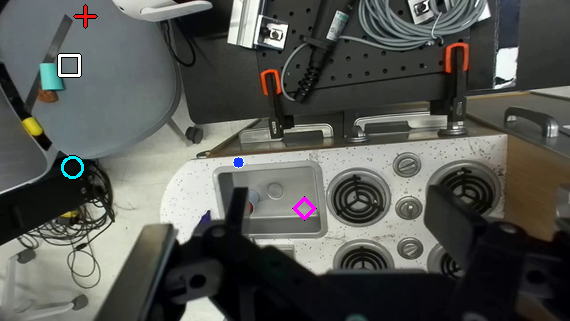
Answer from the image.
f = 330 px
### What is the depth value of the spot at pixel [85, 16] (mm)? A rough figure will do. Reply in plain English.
844 millimetres, roughly.

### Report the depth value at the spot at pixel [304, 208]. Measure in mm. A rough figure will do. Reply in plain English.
The depth is 803 millimetres.

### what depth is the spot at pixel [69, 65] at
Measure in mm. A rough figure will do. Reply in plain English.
Maybe 891 millimetres.

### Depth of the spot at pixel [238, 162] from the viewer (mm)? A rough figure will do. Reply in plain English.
Somewhere near 742 millimetres.

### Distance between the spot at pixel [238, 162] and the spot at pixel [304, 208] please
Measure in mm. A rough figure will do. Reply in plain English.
Approximately 201 millimetres.

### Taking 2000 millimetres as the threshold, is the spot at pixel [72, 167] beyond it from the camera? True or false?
false

